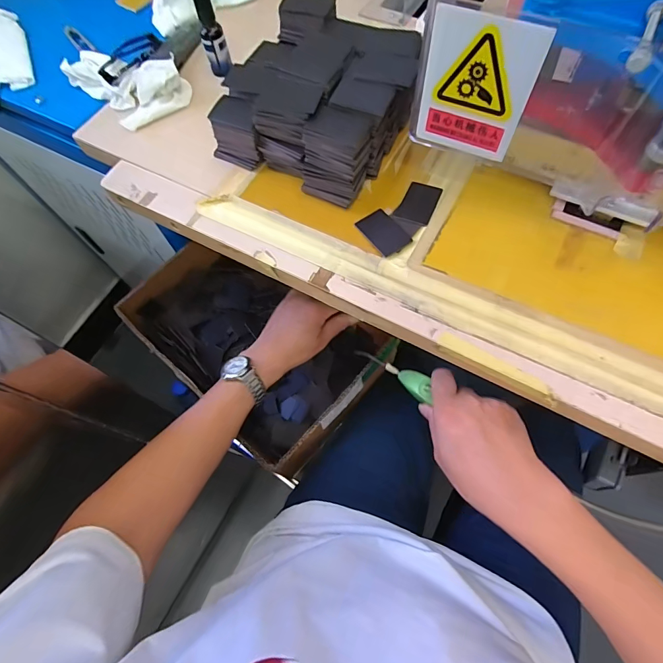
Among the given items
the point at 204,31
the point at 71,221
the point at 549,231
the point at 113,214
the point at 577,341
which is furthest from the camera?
the point at 71,221

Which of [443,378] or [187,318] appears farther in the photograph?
[187,318]

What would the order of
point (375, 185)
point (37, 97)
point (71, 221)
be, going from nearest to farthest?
point (375, 185), point (37, 97), point (71, 221)

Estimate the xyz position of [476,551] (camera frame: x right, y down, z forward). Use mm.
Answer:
(185, 281, 473)

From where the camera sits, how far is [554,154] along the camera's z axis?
35.9 cm

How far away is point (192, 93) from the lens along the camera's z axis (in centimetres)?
52.1

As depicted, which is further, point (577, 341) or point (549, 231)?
point (549, 231)

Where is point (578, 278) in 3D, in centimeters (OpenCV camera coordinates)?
(22.8, -4.8, 35.4)

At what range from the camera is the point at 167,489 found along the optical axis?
0.36 m

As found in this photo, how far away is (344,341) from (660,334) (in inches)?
15.72

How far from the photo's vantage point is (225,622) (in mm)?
251

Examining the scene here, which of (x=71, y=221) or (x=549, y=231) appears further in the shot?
(x=71, y=221)

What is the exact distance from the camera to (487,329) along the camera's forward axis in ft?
1.12

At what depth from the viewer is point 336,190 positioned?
401 millimetres

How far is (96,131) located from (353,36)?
0.34m

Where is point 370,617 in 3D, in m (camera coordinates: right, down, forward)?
(0.030, 0.220, 0.282)

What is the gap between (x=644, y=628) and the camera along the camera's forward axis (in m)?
0.26

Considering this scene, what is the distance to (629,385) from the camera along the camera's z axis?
0.31 metres

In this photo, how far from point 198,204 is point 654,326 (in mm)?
460

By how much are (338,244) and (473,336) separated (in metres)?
0.16

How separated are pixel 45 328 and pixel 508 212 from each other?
1087 mm

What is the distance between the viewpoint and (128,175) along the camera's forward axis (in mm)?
465

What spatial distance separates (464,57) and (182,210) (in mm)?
306
